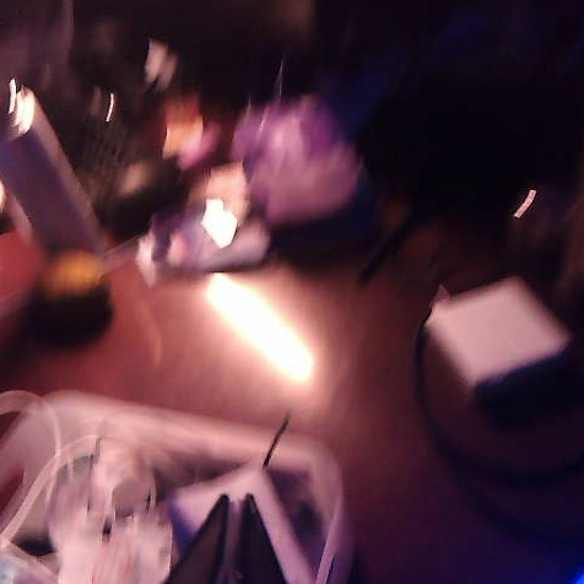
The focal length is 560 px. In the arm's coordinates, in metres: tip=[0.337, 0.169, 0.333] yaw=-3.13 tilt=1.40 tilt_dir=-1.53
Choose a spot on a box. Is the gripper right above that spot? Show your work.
Box: at (312, 487)
Where the gripper would land: below the image
Offset right in the image ≈ -0.014 m
Offset up in the image ≈ 0.124 m
Image right, in the arm's axes = (cos(yaw), sin(yaw)) = (cos(-3.13), sin(-3.13)) = (-1.000, -0.012)
Image up, in the arm's axes = (-sin(yaw), cos(yaw)) = (0.012, -1.000)
Move = offset right × image right + offset up × image up = -0.014 × (-1.000, -0.012) + 0.124 × (0.012, -1.000) = (0.015, -0.124) m
New position = tip + move = (0.337, 0.169) + (0.015, -0.124) = (0.352, 0.045) m
Distance to move = √(0.015² + (-0.124)²) = 0.125 m
Lined up (within 0.02 m)? 0.125 ≥ 0.02, so no
